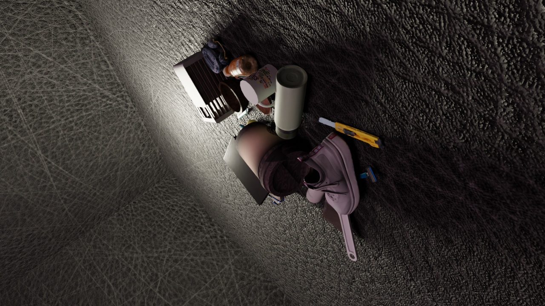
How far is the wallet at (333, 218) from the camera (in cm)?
126.2
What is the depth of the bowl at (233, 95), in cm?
127.0
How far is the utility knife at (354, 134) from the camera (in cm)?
93.0
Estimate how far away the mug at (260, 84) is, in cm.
105.6
